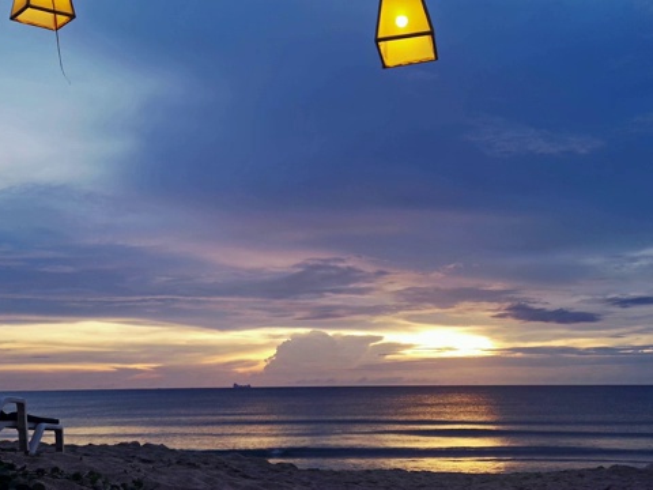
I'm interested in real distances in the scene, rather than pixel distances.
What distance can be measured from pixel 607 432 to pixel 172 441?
19393mm

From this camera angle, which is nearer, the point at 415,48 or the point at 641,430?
the point at 415,48

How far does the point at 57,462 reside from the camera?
22.6 feet

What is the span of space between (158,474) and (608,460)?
2023cm

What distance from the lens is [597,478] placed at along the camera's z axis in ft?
36.4

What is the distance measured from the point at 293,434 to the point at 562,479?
28.3 m

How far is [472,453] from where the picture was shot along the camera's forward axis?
2720cm

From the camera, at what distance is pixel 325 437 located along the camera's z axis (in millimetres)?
35907

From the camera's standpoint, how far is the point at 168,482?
7.46 m

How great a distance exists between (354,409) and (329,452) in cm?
3427

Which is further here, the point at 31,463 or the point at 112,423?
the point at 112,423

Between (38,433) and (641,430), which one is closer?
(38,433)

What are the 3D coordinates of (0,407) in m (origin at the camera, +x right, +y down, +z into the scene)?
(-2.75, 1.37, 6.99)

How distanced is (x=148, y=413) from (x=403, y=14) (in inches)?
2475

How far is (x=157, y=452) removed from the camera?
9.97 meters

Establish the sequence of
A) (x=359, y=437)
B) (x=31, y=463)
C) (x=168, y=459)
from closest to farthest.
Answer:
(x=31, y=463) → (x=168, y=459) → (x=359, y=437)

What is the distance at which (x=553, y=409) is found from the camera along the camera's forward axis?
5830 centimetres

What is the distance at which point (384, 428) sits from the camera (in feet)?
137

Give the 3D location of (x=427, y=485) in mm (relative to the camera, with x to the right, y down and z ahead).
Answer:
(1354, 3206, 11030)

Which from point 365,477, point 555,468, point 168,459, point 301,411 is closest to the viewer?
point 168,459

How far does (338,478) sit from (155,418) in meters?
47.3

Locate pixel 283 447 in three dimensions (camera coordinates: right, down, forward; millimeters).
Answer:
(-1644, 7759, 31761)

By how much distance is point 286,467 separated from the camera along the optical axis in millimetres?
10894
